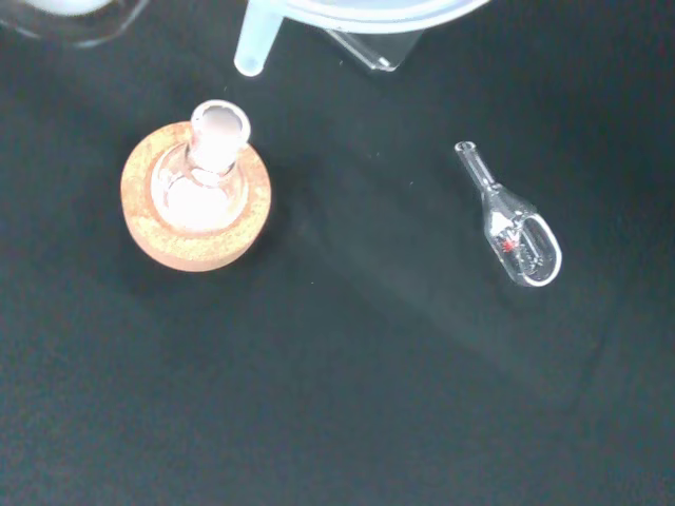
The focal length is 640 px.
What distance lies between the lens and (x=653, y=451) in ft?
1.397

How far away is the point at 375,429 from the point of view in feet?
1.243

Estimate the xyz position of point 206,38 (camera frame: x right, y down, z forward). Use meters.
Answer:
(-0.083, -0.133, 0.400)

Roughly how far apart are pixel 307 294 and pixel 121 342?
0.350ft

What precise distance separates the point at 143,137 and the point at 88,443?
172 mm

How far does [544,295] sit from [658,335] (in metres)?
0.089

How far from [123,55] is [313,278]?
17.3 cm

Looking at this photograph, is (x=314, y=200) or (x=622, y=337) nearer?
(x=314, y=200)

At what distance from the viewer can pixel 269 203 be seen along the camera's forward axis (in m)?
0.366

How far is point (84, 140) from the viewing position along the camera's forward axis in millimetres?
367

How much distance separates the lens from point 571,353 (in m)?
0.424

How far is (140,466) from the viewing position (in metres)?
0.341

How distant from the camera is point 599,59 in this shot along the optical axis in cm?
48.1

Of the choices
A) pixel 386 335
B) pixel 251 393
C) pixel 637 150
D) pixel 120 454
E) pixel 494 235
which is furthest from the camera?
pixel 637 150

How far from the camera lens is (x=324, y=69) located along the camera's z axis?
1.371ft

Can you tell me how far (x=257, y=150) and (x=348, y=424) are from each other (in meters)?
0.173

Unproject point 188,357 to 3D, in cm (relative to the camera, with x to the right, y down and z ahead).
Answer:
(-8.4, 5.8, 35.8)

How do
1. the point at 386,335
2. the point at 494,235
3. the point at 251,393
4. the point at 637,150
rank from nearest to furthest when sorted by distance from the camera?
1. the point at 251,393
2. the point at 386,335
3. the point at 494,235
4. the point at 637,150

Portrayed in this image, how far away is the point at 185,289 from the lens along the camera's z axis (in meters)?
0.365

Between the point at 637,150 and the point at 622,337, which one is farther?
the point at 637,150

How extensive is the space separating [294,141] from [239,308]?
110 mm

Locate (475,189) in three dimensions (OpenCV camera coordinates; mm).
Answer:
(90, -43, 430)

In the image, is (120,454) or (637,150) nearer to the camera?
(120,454)
